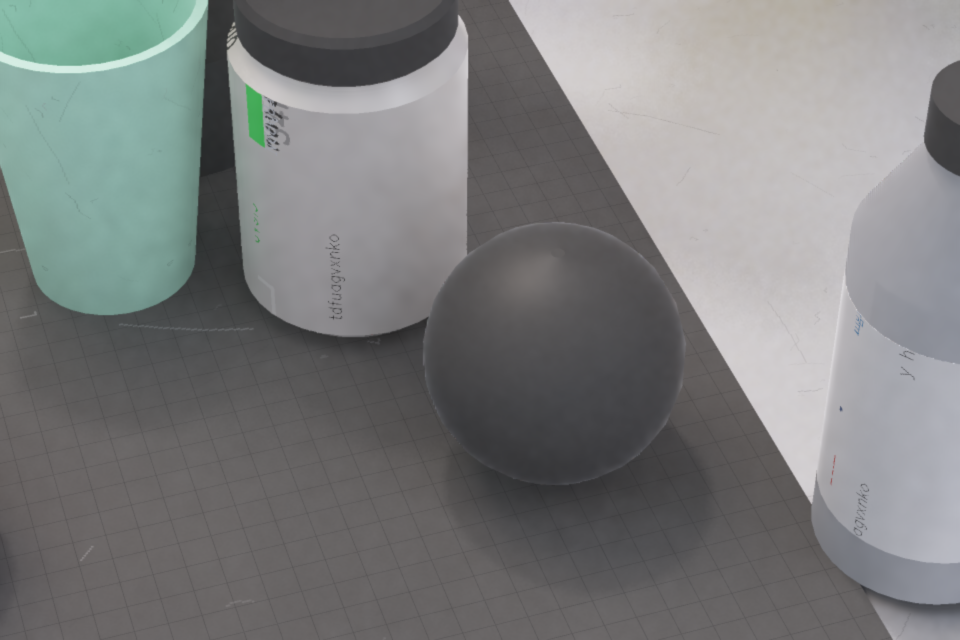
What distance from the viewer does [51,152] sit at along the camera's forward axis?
0.633 meters

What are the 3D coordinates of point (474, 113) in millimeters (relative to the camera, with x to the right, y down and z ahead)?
(-2, -64, 749)

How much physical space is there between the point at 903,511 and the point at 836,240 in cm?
14.4

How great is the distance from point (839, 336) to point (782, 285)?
0.117 m

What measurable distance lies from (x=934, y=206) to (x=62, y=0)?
25.8cm

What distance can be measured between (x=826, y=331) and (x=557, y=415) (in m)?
0.121

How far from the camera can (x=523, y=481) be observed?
0.631m

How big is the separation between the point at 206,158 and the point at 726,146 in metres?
0.158

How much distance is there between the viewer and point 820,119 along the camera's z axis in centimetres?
75.2

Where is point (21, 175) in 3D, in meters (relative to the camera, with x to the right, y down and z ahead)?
(-0.122, -0.038, 0.647)

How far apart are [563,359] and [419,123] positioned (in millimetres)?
80

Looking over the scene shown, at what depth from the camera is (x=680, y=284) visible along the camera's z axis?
693 millimetres

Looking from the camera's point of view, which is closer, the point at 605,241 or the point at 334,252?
the point at 605,241

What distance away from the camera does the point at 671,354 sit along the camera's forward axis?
1.971ft

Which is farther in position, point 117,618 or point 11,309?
point 11,309

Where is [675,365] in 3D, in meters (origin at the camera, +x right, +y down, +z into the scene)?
(0.049, 0.011, 0.604)

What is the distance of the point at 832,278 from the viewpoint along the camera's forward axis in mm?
696

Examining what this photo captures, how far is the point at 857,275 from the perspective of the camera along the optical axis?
0.557 metres

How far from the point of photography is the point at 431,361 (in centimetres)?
60.7

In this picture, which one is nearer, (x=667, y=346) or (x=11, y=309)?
(x=667, y=346)

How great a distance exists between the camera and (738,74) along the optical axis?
0.769 m
